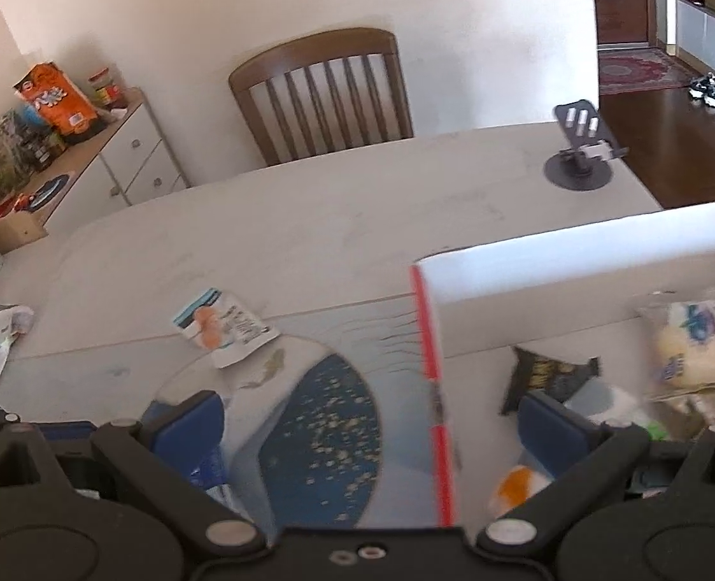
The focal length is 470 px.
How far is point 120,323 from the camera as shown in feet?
1.74

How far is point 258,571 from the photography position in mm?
50

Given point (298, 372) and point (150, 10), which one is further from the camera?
point (150, 10)

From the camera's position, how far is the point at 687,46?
204.2cm

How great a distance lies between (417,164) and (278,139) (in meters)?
0.81

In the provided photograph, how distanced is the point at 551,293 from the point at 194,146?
1280 millimetres

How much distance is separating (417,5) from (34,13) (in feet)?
3.65

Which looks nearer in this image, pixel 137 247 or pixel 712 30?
pixel 137 247

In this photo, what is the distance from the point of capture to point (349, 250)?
0.51 m

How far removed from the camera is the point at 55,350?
0.54 meters

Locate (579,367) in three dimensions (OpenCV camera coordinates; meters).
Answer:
(0.156, 0.055, 0.304)

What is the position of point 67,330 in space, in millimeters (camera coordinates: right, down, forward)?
(-395, 55, 557)

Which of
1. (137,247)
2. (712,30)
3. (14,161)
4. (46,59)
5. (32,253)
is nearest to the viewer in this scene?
(137,247)

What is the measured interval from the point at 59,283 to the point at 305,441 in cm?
53.5

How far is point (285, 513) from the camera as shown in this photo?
322 millimetres

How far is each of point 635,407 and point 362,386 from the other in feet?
0.70

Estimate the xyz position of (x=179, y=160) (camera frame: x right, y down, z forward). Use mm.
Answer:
(-561, -406, 1377)

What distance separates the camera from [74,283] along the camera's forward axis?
63.2 cm

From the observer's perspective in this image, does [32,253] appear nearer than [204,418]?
No

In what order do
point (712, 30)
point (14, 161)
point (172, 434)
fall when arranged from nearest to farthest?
point (172, 434), point (14, 161), point (712, 30)

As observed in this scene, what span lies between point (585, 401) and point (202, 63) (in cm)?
126.3

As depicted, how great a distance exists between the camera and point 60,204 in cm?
85.2

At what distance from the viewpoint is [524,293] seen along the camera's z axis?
12.81 inches
